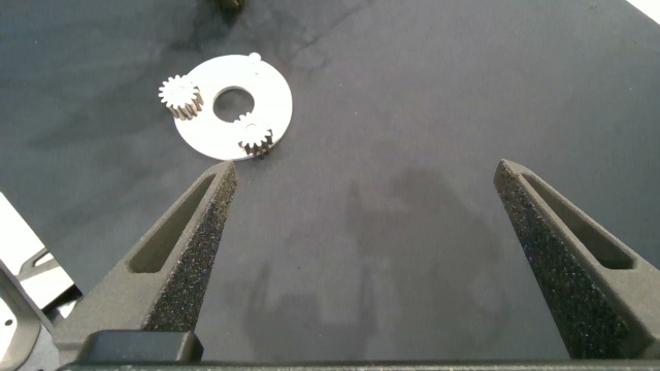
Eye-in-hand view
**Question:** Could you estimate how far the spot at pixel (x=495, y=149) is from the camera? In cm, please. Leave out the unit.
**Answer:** 41.4

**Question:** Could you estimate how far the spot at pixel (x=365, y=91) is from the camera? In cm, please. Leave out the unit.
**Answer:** 42.4

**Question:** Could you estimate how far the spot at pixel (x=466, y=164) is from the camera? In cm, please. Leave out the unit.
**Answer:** 40.6

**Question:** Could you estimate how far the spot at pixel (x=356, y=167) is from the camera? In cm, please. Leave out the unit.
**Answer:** 39.4

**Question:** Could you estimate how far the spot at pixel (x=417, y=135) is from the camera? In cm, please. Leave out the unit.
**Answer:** 41.1

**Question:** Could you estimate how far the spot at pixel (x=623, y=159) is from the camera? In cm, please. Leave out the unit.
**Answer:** 42.5

